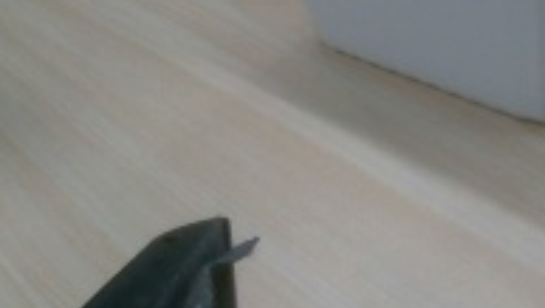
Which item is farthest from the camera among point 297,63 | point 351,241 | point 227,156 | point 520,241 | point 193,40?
point 193,40

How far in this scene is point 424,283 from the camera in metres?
0.187

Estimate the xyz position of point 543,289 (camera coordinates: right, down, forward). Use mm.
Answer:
(81, 40, 171)

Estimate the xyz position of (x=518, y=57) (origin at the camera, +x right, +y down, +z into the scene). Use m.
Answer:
(0.083, -0.033, 0.200)

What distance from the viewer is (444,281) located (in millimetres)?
185

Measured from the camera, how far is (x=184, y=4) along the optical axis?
1.212 ft

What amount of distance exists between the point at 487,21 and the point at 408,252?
82mm

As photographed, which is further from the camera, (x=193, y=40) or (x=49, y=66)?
(x=49, y=66)

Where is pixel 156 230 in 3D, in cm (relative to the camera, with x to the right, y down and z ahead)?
(-4.3, 2.9, 24.5)

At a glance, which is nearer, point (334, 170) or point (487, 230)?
point (487, 230)

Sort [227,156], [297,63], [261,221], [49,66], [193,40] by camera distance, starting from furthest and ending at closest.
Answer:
[49,66] > [193,40] > [297,63] > [227,156] > [261,221]

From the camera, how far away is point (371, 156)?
235 mm

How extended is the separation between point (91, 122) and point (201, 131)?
6.1 cm

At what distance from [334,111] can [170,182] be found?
0.239 ft

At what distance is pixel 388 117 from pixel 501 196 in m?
0.064

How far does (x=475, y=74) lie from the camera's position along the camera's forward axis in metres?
0.222

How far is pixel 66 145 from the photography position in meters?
0.303

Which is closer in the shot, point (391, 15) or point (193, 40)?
point (391, 15)

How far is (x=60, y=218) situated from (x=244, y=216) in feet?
0.265

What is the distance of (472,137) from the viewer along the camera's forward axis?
0.225 meters

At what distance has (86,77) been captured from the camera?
0.342 meters

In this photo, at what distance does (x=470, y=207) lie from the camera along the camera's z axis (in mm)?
202

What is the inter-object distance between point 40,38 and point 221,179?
0.191 meters
